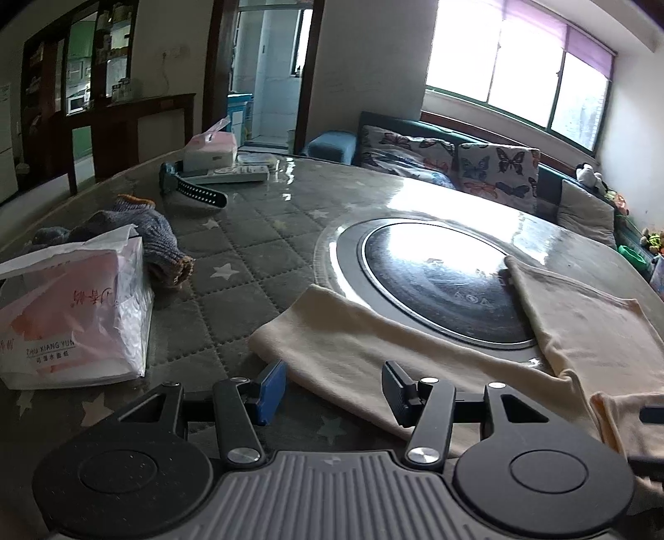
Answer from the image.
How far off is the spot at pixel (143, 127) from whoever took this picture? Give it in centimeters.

Approximately 185.2 cm.

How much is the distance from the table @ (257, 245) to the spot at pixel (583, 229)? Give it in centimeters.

Approximately 232.9 cm.

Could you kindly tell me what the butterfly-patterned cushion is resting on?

The butterfly-patterned cushion is resting on the blue sofa.

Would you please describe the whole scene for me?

The photo shows a room with a large table in front, covered in a grey quilted pattern with stars and holding a dark round panel, a beige cloth, a plastic package and a few other items. Behind it are a blue sofa with patterned cushions, a wide window and an open doorway. The black gripper reaches in from the bottom of the view.

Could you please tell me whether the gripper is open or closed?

The gripper is open, with its two fingers spread apart.

